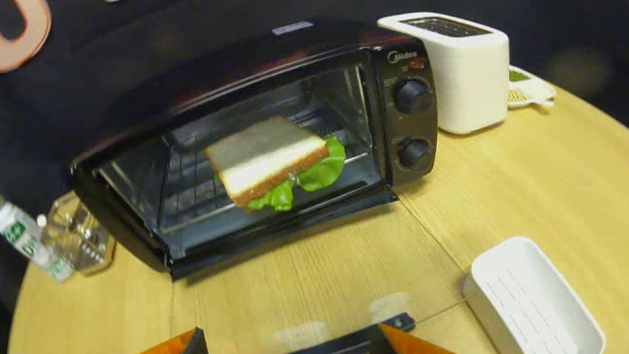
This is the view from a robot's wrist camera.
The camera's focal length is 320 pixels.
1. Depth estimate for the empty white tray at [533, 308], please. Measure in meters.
About 0.182 m.
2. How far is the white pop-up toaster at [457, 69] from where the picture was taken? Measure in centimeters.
About 34.4 cm.
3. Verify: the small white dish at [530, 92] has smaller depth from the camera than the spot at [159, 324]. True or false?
False.
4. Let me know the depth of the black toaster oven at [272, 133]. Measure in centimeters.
About 33.3 cm.
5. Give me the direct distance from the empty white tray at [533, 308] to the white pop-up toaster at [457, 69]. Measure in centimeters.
About 30.7 cm.
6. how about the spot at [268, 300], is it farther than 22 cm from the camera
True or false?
True.
